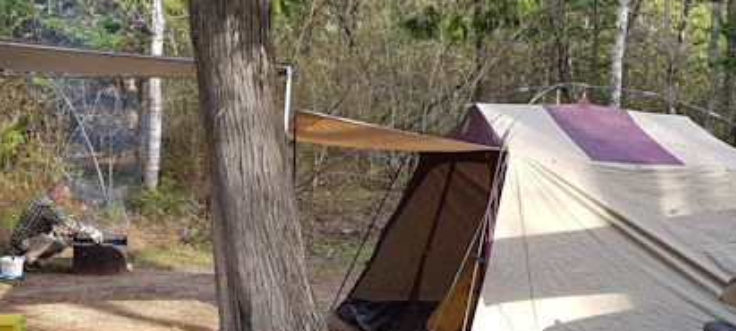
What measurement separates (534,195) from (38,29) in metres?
18.3

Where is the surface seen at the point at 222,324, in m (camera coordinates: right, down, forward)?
(-0.77, 0.84, 5.14)

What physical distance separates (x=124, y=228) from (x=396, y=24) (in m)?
6.14

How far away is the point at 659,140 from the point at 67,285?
7165 mm

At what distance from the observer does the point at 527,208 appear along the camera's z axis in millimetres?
7438

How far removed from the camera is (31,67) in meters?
7.81

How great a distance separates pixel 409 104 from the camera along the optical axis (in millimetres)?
18239

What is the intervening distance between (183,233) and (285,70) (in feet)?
34.8

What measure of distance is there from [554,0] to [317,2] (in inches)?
254

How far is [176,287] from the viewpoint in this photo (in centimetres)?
1175

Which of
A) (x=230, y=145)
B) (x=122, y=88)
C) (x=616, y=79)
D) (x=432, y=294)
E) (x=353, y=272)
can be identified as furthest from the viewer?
(x=122, y=88)

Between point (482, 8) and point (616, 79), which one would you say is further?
point (616, 79)

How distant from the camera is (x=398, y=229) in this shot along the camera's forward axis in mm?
9647

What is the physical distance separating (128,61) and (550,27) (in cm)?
1572

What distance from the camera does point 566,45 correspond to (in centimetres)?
2180

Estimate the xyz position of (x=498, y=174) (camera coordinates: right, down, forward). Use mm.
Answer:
(964, 69, 7363)

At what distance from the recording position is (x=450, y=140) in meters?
7.48

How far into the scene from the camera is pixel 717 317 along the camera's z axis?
25.5 feet

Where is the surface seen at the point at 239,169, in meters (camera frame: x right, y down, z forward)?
(-0.65, 0.02, 4.95)

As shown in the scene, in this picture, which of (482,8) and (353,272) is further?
(353,272)

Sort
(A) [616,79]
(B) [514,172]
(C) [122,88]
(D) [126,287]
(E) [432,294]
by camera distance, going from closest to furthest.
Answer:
(B) [514,172]
(E) [432,294]
(D) [126,287]
(A) [616,79]
(C) [122,88]

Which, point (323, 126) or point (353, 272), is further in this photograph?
point (353, 272)

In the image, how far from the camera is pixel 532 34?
836 inches
